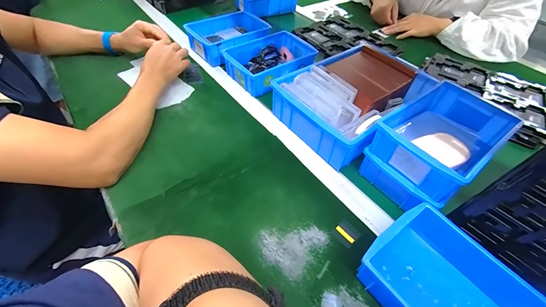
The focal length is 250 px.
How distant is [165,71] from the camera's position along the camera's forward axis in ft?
1.749

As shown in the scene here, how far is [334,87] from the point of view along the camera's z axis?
0.477 meters

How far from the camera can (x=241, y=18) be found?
2.385 ft

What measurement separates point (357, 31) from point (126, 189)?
30.92 inches

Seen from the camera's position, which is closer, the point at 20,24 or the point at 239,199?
the point at 239,199

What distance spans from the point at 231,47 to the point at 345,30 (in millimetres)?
410

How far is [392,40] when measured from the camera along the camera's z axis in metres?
0.789

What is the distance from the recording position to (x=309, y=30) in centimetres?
80.0

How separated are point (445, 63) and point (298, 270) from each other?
0.669 metres

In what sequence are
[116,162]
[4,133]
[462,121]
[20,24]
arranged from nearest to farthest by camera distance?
[4,133] < [116,162] < [462,121] < [20,24]

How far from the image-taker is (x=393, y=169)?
1.240 ft

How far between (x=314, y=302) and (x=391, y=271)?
112 millimetres

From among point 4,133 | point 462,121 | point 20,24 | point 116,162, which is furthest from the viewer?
point 20,24

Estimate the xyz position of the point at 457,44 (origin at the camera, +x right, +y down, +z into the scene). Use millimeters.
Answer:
(547, -323, 740)

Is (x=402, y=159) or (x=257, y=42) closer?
(x=402, y=159)

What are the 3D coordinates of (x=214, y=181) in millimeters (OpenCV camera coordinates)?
(-97, 46, 418)

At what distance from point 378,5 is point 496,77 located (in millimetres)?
408

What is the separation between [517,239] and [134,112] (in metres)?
0.569

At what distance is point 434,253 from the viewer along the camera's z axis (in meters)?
0.348

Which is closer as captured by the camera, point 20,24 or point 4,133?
point 4,133

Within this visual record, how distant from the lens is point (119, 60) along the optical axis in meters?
0.638

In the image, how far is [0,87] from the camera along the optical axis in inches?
15.51

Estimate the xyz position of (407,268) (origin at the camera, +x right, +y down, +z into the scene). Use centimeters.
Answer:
(18.0, 15.5, 33.6)
